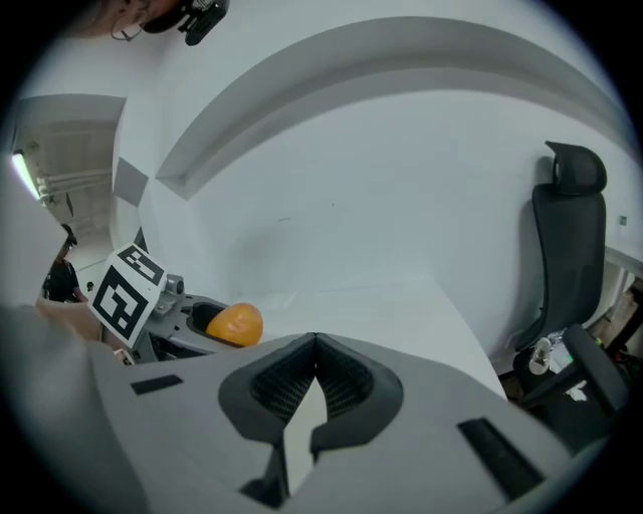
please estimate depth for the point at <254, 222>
Around 20.9 in.
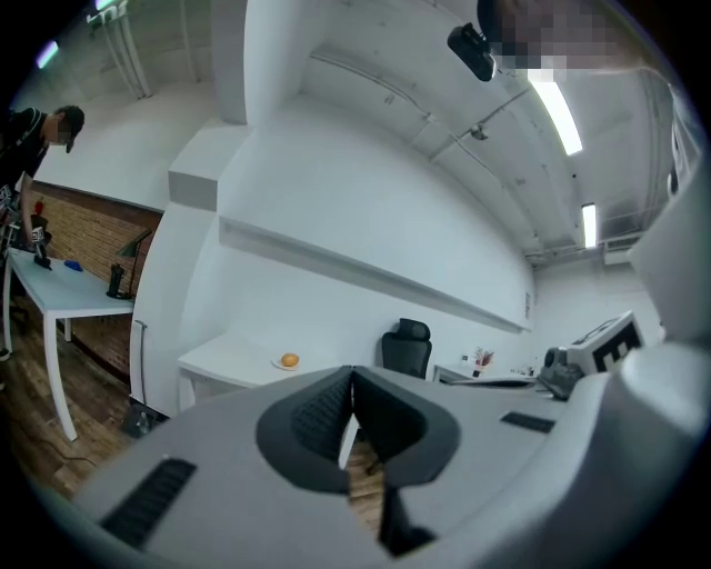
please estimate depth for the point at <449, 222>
Around 65.4 in.
